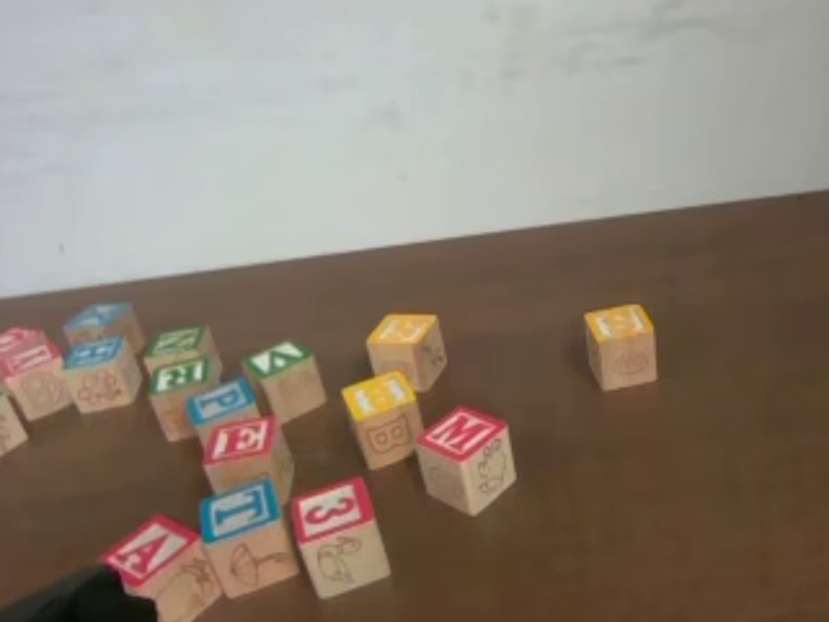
the block at column 334, row 525 how wide
Reply in plain English.
Answer:
Maybe 2.9 centimeters.
Report the point-to-point distance between the block at column 334, row 525 and the cube at column 249, row 543. Reply in plain English.
Answer:
Close to 3.5 centimeters.
How broad is the cube at column 249, row 543? Reply in plain English.
Answer:
Approximately 3.0 centimeters.
